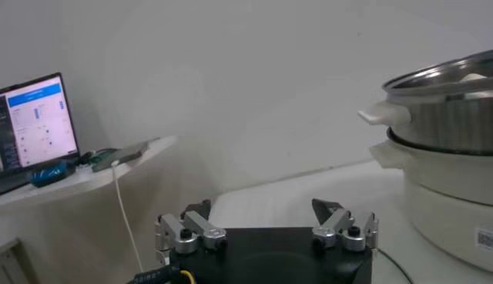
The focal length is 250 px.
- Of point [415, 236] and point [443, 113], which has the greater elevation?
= point [443, 113]
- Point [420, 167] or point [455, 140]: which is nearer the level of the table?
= point [420, 167]
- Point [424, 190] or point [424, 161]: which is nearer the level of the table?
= point [424, 190]
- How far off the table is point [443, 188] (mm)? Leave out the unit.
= 99
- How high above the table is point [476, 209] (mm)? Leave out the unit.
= 84
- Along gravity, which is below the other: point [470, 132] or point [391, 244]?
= point [391, 244]
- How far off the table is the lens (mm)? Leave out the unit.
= 263
